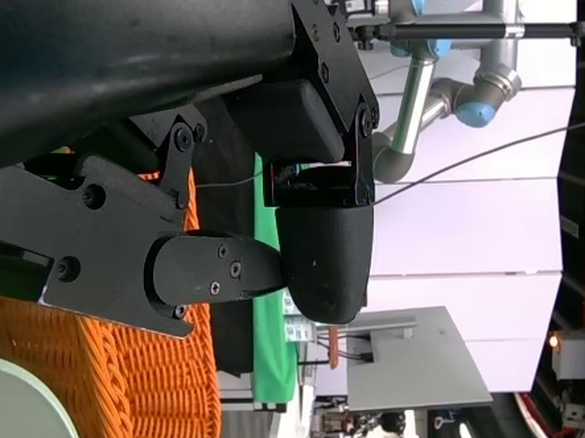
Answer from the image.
(1) How much farther from the camera is the spot at pixel column 292, row 338 than the spot at pixel column 189, row 410? A rough figure will do.
Solution: Roughly 2 ft.
(2) What distance separates the spot at pixel column 540, row 422 from the camera? A rough figure will do.
Solution: Roughly 16 ft.
(3) At what distance from the camera does the spot at pixel column 466, row 276 appear? A rough figure will do.
Solution: Roughly 7 ft.
(4) How far is the spot at pixel column 427, row 220 from me, looking through this camera? A rough figure will do.
Solution: Roughly 7 ft.
(5) What's the camera depth reading for the spot at pixel column 293, row 416? A rough figure will do.
Solution: Roughly 4 ft.
(6) What's the distance to the spot at pixel column 246, row 337 from the camera position? A rough figure will do.
Solution: Roughly 3 ft.
